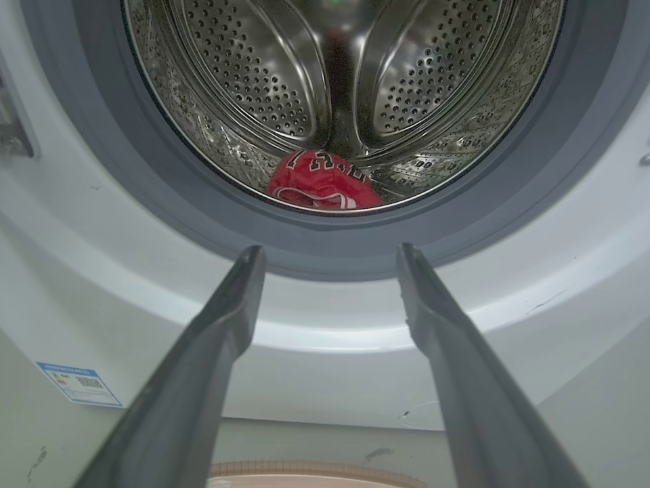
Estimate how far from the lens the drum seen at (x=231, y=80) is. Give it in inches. Approximately 22.4 in.
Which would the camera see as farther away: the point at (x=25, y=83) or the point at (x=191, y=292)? The point at (x=191, y=292).
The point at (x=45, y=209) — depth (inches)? Approximately 9.9 in.
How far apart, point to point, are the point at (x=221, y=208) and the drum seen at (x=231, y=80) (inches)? Approximately 15.3 in.
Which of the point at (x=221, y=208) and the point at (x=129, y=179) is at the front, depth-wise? The point at (x=129, y=179).
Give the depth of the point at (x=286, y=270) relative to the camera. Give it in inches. Approximately 11.3 in.
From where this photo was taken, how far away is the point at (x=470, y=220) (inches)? Approximately 9.9 in.
